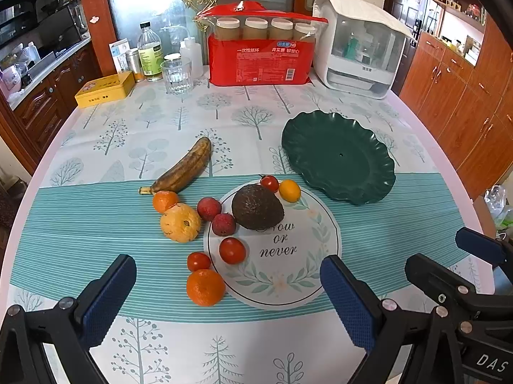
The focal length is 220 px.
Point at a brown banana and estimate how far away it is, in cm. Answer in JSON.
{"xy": [180, 175], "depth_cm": 33.6}
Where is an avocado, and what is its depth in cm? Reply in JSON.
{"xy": [255, 208], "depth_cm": 27.9}
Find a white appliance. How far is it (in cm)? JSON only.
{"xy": [361, 46], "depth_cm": 43.0}
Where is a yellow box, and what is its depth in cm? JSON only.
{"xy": [116, 86], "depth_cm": 52.2}
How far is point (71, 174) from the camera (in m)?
0.389
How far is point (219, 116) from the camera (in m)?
0.469
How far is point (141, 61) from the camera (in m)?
0.550
